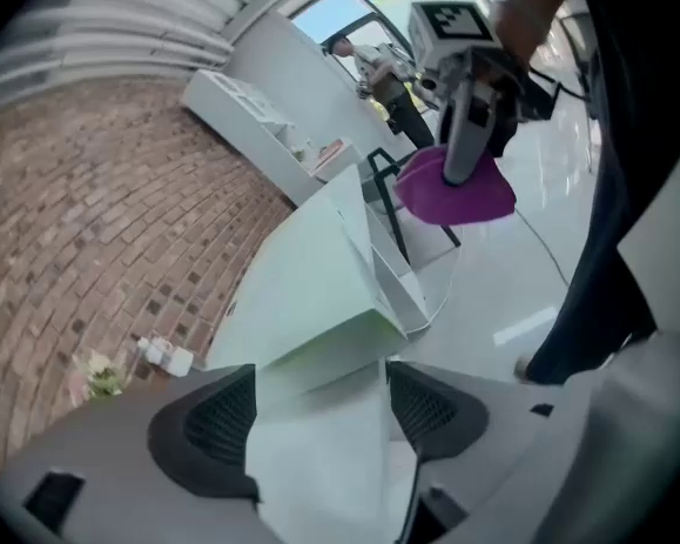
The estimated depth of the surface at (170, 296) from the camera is 45.2cm.
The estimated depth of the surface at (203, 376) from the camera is 5.1cm.
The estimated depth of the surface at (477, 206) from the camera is 14.9cm.
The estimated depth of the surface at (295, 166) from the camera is 111.2cm.
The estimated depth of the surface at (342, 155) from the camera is 105.0cm.
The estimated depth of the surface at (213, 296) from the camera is 58.8cm.
